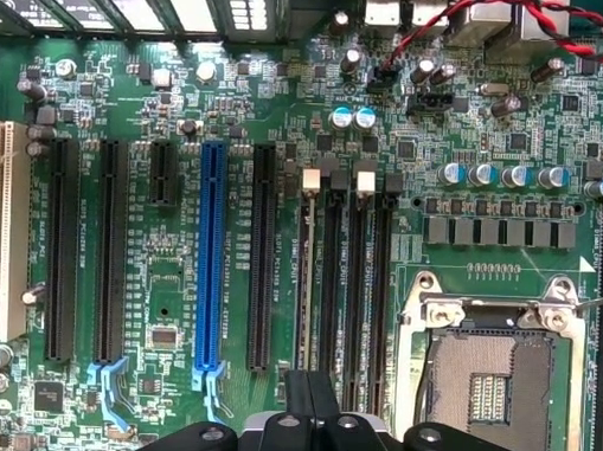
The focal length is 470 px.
Prompt: depth of the bare socket at pixel x=493, y=379
(Unit: mm) No need to be exact. Write numbers in words.
Response: one hundred ninety-eight millimetres

Prompt: The spot at x=392, y=326 is how far from the camera? (Unit: mm) No need to be exact. Write numbers in words.
Response: one hundred ninety-six millimetres

Prompt: Depth reading at the spot at x=179, y=90? (Unit: mm) No need to be exact. Write numbers in words.
Response: one hundred eighty-eight millimetres

Prompt: i need the depth for the spot at x=305, y=308
(Unit: mm) No need to be exact. Write numbers in words.
Response: one hundred ninety-three millimetres

